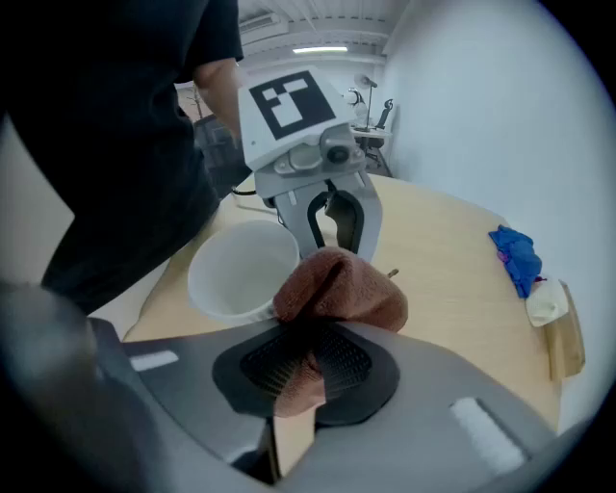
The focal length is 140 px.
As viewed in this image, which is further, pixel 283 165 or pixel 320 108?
pixel 283 165

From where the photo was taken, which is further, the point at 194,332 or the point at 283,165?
the point at 194,332

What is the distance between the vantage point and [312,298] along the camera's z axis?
99 mm

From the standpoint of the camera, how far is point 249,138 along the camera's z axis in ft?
0.276

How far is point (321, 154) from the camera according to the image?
0.341 feet

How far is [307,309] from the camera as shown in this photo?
9.7 cm

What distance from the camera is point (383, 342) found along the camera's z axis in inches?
2.38

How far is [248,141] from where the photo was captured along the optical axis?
0.085 metres

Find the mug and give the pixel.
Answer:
[243,271]

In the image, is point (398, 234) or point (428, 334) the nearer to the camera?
point (428, 334)

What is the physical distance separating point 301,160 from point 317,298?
0.106 meters

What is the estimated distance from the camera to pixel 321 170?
0.117 metres

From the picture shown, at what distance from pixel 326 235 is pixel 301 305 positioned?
0.189 meters

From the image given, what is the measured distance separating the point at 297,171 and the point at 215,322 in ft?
0.719

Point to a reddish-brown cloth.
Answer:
(338, 288)

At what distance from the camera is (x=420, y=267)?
21.3cm

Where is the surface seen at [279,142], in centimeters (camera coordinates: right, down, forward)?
(-2.0, -6.9, 8.7)

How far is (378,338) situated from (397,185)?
0.432 metres

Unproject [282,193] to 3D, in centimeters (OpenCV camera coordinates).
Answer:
(-2.3, -4.3, 12.0)
